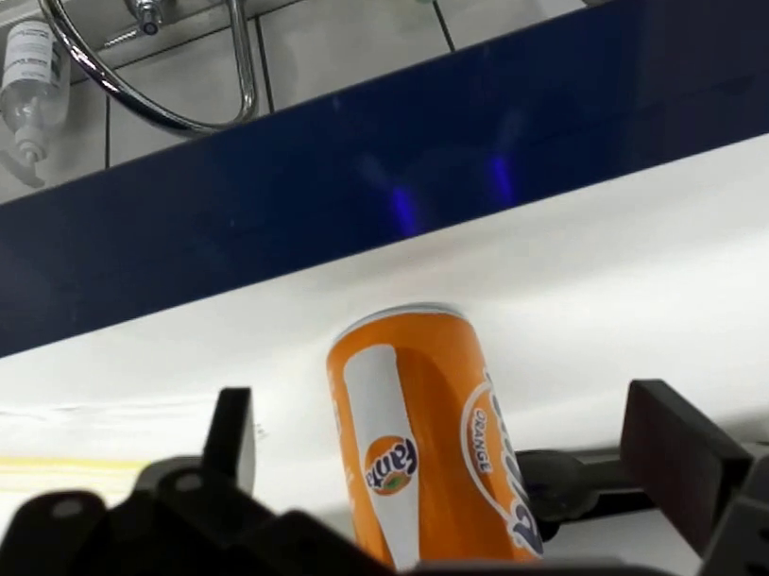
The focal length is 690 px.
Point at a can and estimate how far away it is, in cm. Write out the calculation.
Position in the image: (417, 433)
Endpoints: (341, 455), (504, 426)
Size in pixels = √((504 − 341)² + (455 − 426)²) = 166 px
True size ≈ 5.4 cm
Depth = focal length × true size ÷ size in pixels = 690 × 5.4 ÷ 166 = 22.4 cm
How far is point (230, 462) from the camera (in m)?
0.126
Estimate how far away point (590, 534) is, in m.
0.437
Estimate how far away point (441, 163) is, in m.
0.217
